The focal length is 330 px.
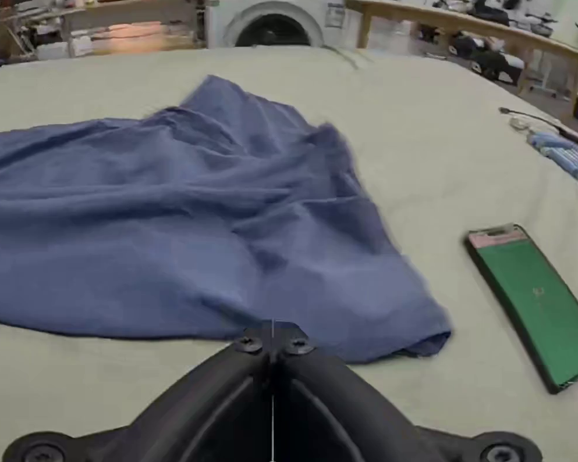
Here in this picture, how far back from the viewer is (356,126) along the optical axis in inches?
17.69

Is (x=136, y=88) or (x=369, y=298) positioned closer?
(x=369, y=298)

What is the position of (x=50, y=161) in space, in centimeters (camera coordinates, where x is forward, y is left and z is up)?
(30.9, 27.4, 7.1)

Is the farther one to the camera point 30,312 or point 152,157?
point 152,157

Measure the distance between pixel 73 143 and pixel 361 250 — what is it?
35.9cm

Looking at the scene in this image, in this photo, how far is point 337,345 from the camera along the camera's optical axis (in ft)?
0.63

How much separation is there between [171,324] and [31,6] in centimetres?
630.3

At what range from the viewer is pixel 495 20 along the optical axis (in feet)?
4.97

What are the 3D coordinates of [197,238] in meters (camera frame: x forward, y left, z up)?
(0.243, 0.068, -0.007)

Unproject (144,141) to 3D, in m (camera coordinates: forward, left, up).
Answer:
(0.341, 0.164, 0.098)

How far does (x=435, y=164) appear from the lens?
0.38m

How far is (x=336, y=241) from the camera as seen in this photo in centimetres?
24.6

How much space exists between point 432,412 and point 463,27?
164.6 centimetres

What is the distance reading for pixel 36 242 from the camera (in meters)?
0.22

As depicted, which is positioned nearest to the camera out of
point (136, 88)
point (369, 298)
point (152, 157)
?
point (369, 298)

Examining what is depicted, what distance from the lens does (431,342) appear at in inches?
7.83

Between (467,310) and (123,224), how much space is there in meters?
0.27

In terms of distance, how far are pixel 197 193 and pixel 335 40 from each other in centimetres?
132.1

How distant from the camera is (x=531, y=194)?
35.0 centimetres

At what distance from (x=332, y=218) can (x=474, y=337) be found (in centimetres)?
14.0

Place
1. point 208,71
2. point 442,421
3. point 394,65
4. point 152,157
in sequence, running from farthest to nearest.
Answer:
point 394,65, point 208,71, point 152,157, point 442,421

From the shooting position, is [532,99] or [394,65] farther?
[532,99]

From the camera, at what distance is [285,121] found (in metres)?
0.41
